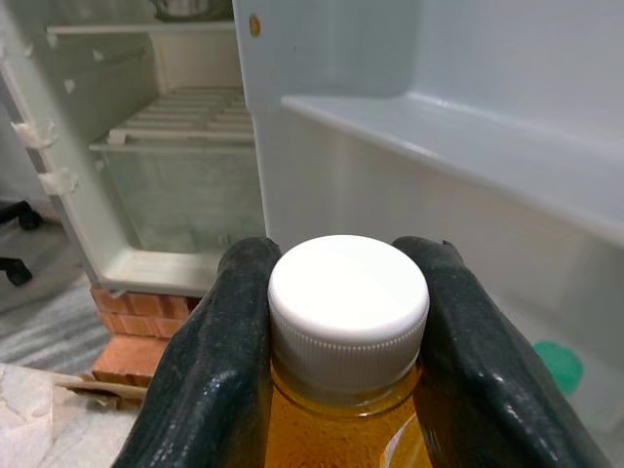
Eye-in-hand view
Find the depth of the spot at pixel column 551, row 169. In centimeters, please. Answer in JSON. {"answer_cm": 21}
Give a pixel on a white cap, and its distance along the optical axis in centimeters. Answer in JSON. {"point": [347, 293], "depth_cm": 7}
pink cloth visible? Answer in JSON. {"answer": false}
